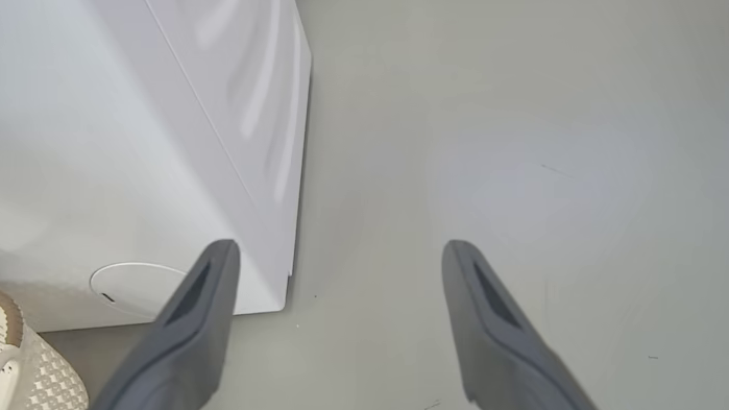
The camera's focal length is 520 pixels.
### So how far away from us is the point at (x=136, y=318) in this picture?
47.1 centimeters

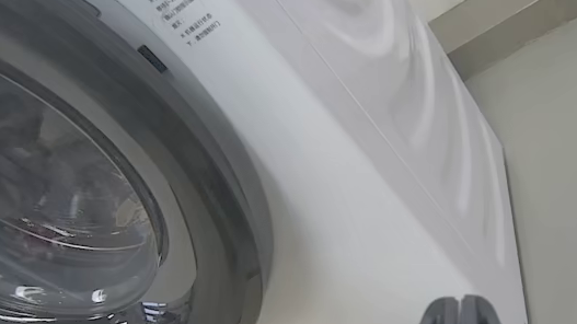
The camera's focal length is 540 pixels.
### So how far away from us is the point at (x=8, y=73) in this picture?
40.8 centimeters

